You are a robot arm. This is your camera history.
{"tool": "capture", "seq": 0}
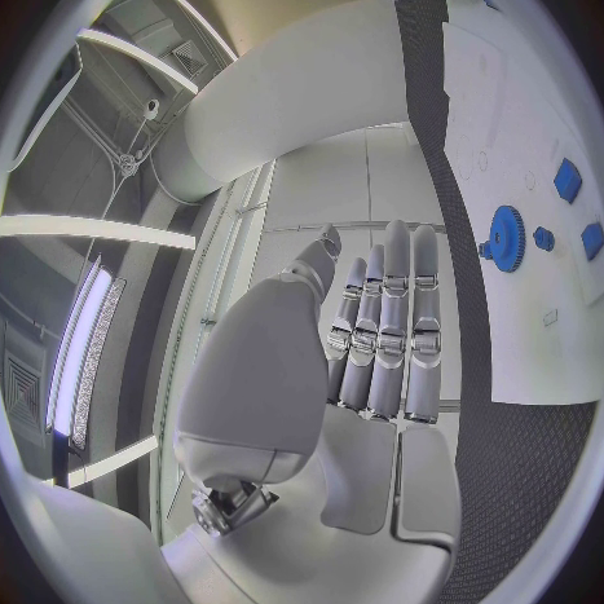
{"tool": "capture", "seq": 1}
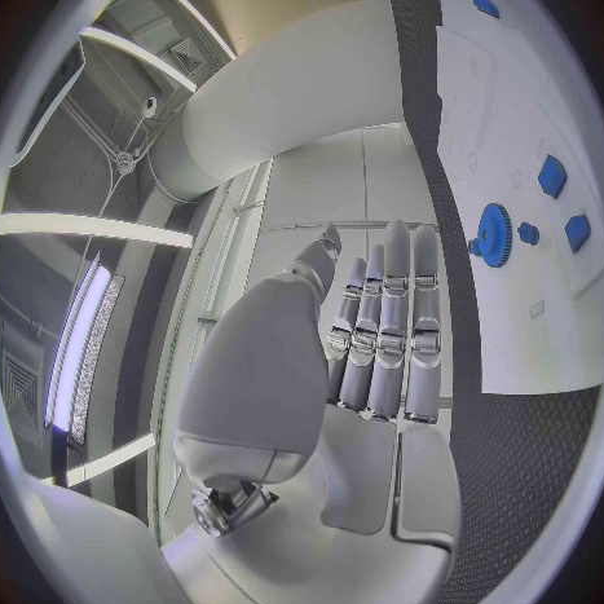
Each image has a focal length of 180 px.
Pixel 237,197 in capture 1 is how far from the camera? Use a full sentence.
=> The estimated depth of pixel 237,197 in capture 1 from the camera is 82.9 inches.
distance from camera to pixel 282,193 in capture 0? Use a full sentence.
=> The distance between the lens and pixel 282,193 in capture 0 is 57.4 inches.
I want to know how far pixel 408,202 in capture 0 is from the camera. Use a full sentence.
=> The camera depth at pixel 408,202 in capture 0 is 40.3 inches.
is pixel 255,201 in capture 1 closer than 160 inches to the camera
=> yes
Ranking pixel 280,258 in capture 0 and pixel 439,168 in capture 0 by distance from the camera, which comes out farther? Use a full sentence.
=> Of the two, pixel 280,258 in capture 0 and pixel 439,168 in capture 0, the farther is pixel 280,258 in capture 0.
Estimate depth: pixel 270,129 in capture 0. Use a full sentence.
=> The image puts pixel 270,129 in capture 0 at a depth of 44.8 inches.
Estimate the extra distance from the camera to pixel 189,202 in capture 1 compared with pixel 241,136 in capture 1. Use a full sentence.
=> The difference in camera distance, pixel 189,202 in capture 1 minus pixel 241,136 in capture 1, is 19.8 inches.
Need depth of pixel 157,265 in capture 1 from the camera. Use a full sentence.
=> From the lens, pixel 157,265 in capture 1 is about 53.0 inches away.
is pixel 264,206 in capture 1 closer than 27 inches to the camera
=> no
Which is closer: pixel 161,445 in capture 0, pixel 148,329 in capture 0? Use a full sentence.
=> Checking pixel 161,445 in capture 0 against pixel 148,329 in capture 0, the one with less depth is pixel 161,445 in capture 0.
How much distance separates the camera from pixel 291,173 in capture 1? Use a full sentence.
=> From where the picture was taken, pixel 291,173 in capture 1 is about 58.4 inches away.
